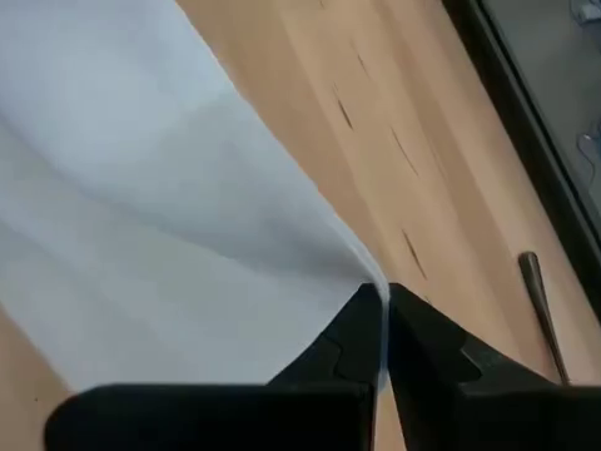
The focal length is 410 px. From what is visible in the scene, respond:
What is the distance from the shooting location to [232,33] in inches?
9.08

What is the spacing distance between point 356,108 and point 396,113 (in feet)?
0.10

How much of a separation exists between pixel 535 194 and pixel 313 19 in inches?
7.73

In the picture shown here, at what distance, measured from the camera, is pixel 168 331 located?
0.17 m

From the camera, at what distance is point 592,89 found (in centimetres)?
175.8

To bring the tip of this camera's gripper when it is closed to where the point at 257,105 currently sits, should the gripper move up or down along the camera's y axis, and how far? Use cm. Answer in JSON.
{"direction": "up", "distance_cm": 8.4}

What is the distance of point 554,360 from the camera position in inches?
9.71

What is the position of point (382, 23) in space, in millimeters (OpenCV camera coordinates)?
(57, -138, 273)

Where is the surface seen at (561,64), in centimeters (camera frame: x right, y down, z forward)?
(119.0, -73.5, 172.8)

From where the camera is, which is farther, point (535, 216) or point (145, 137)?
point (535, 216)

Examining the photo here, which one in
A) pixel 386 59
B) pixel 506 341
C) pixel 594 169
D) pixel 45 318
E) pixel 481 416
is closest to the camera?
pixel 481 416

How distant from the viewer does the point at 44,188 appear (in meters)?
0.17

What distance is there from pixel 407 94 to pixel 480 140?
6.3 cm

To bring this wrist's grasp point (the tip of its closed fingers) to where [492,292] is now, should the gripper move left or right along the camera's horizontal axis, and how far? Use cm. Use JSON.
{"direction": "right", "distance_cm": 10.0}

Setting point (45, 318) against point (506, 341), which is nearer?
point (45, 318)

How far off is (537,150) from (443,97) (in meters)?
0.08

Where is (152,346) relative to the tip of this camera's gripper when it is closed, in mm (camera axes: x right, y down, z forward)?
(-81, 30, 64)

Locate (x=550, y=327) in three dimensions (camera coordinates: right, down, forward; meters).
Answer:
(0.164, 0.067, 0.249)

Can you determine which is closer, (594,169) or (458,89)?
(458,89)

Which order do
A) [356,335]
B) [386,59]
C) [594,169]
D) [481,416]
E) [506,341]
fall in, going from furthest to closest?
[594,169] > [386,59] > [506,341] > [356,335] > [481,416]

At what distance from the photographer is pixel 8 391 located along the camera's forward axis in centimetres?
15.9

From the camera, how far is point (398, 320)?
0.08 m

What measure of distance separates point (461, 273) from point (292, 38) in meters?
0.17

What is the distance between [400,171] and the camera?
0.803ft

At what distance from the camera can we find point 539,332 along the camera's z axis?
9.79 inches

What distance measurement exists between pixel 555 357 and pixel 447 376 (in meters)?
0.25

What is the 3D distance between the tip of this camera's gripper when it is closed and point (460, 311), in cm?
14.8
